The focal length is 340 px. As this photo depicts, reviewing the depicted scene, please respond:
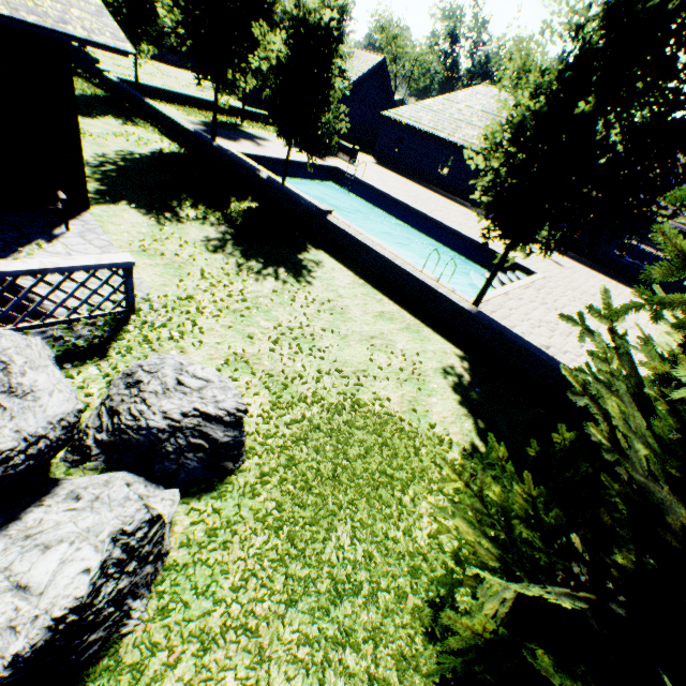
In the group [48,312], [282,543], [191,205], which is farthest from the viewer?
[191,205]

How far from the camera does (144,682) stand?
2.70 m

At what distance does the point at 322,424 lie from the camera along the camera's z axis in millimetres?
5195

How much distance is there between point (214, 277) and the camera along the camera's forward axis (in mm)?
7680

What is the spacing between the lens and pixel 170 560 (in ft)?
11.1

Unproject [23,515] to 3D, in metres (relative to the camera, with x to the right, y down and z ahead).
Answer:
(-2.70, 1.45, 2.89)

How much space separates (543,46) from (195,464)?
9901 millimetres

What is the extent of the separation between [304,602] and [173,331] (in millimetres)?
4520

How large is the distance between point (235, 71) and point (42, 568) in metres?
17.6

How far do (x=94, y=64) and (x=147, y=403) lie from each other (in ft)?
90.9

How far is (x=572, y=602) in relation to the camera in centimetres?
251

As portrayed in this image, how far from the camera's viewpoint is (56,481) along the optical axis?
11.4ft

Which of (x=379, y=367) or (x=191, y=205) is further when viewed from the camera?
(x=191, y=205)

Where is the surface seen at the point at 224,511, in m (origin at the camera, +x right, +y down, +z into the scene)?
(-1.33, 1.90, 3.87)

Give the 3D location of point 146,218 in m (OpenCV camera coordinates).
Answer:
(-5.13, -3.26, 8.95)

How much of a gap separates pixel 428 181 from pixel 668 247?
30347 mm

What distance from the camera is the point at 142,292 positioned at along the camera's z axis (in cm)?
650

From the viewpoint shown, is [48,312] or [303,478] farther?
[48,312]

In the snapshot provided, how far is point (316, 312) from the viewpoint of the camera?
7.77m

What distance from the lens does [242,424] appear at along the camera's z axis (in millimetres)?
4547

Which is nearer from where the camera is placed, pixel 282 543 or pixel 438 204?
pixel 282 543

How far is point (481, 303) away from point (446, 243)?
29.4 feet

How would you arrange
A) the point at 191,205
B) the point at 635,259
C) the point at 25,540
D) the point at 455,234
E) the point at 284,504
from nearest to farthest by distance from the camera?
the point at 25,540
the point at 284,504
the point at 191,205
the point at 455,234
the point at 635,259
